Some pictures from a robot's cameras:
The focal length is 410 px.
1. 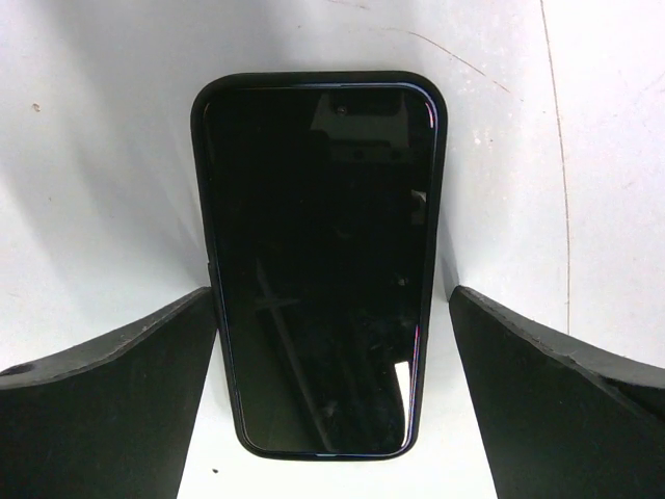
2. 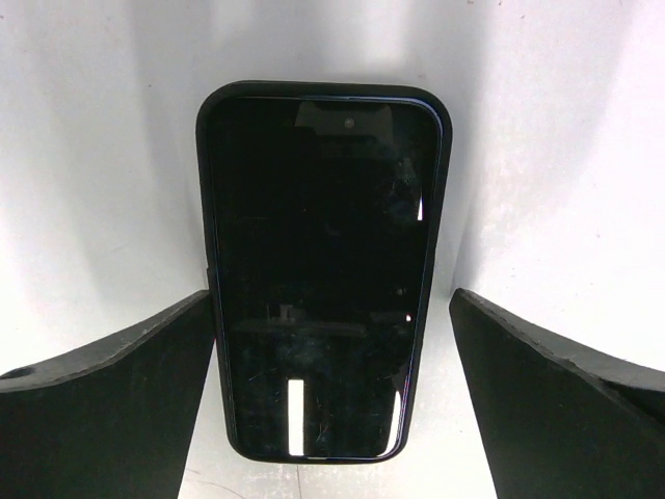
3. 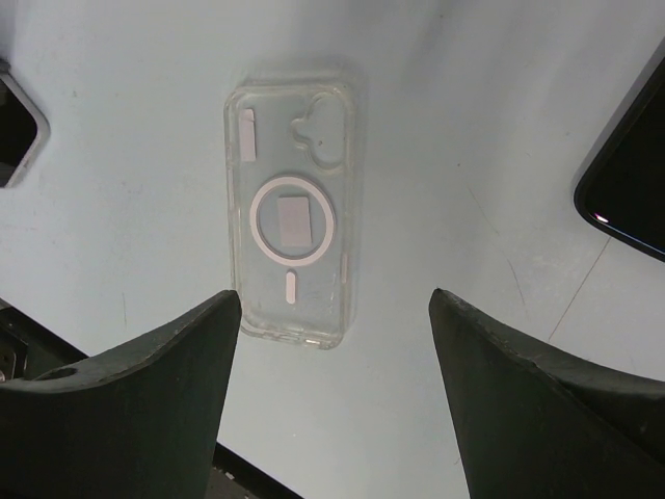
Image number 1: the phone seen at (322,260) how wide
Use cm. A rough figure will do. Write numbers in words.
eight centimetres
